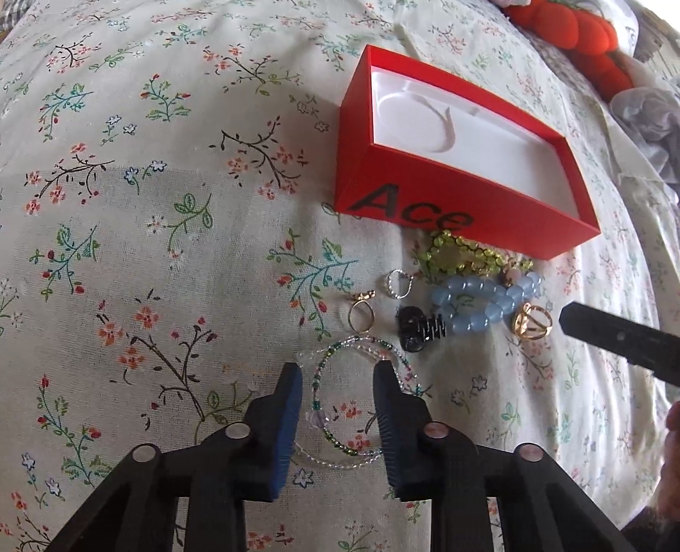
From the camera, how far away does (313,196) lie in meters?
0.168

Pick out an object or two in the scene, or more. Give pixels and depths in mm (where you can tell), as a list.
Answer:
- green bead bracelet [463,254]
- red box [446,204]: 156 mm
- clear-and-green beaded bracelet [361,425]
- floral bedspread [170,212]: 137 mm
- blue bead bracelet [485,303]

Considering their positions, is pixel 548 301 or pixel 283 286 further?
pixel 548 301

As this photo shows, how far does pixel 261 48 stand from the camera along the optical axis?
7.47 inches

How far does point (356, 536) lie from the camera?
11.9cm

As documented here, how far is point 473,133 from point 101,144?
0.778 feet

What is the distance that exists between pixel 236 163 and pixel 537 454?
0.181 meters

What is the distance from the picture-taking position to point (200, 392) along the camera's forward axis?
12.3 centimetres

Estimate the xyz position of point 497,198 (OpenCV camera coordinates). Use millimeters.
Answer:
(82, -46, 145)

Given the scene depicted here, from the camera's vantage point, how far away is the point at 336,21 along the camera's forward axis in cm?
25.7

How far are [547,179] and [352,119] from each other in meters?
0.151

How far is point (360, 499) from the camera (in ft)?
0.414

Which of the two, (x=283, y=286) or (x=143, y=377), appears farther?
(x=283, y=286)

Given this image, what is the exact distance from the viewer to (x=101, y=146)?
12.9cm

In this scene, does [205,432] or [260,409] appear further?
[205,432]

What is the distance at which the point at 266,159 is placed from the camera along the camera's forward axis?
0.529 feet

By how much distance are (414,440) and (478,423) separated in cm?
10.4

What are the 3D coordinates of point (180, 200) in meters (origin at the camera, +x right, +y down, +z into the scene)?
(-0.082, -0.044, 0.140)
